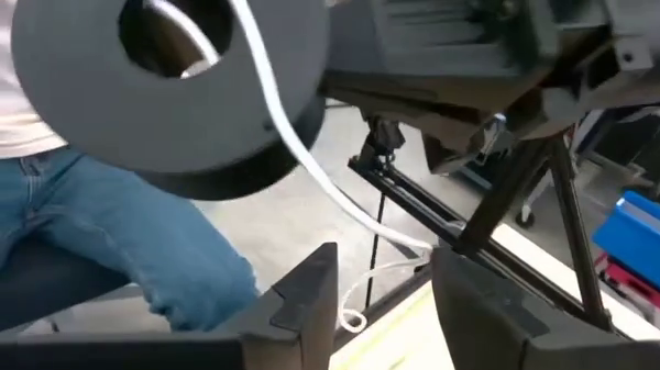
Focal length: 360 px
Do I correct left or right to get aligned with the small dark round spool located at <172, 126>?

Left

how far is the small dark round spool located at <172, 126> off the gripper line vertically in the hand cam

0.044 meters up

